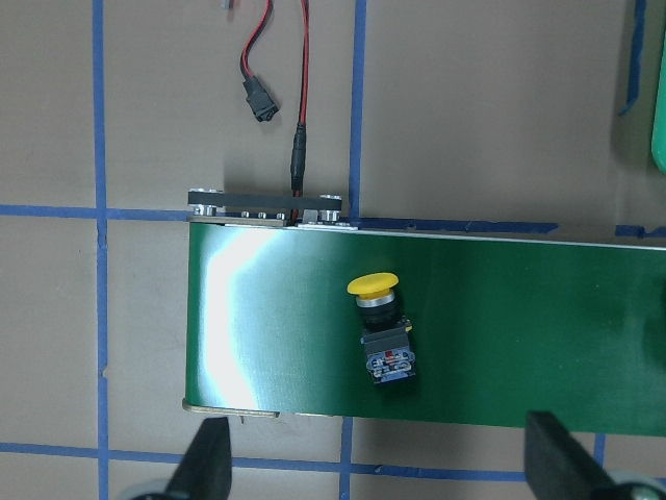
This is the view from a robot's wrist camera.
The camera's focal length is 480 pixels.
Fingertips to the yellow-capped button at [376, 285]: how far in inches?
8.2 inches
